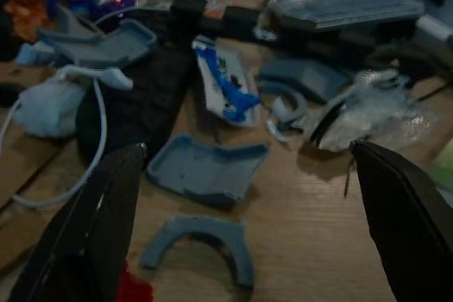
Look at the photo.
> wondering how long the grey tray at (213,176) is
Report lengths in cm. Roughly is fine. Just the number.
7
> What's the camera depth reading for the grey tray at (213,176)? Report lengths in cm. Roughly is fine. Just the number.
25
